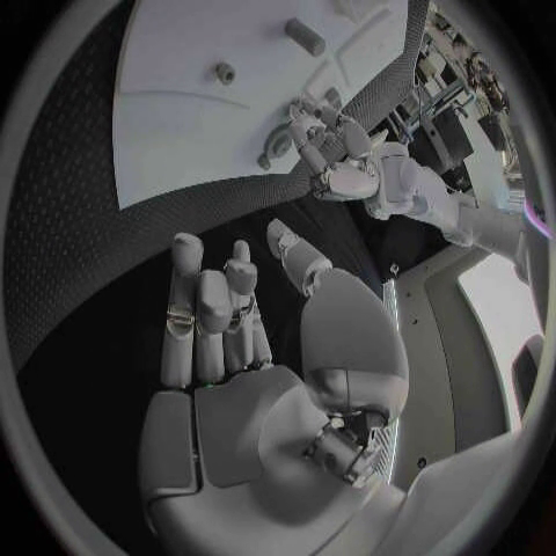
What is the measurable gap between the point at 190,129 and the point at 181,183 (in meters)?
0.07

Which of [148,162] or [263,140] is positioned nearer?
[148,162]

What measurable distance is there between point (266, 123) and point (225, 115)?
0.08 m

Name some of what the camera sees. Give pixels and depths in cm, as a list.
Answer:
- board (174,127): 10.4 cm

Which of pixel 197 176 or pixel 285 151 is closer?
pixel 197 176

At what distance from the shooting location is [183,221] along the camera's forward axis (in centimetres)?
25.2

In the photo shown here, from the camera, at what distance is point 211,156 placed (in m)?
0.17

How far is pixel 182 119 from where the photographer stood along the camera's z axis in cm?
10.3

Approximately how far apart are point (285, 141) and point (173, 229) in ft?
0.78

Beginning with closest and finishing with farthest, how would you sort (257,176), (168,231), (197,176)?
(197,176)
(168,231)
(257,176)

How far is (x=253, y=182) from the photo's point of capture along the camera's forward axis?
32.4 centimetres

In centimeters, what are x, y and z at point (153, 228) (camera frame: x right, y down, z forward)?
(-19.3, -6.1, 19.9)

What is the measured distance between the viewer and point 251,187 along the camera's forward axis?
0.34 meters

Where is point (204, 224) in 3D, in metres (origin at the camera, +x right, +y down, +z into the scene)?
(-0.152, -0.092, 0.313)

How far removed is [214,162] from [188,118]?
80 millimetres

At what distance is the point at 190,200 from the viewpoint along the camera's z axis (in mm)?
223

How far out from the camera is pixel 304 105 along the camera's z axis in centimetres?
17.0

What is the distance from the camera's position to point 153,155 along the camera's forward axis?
0.11 m
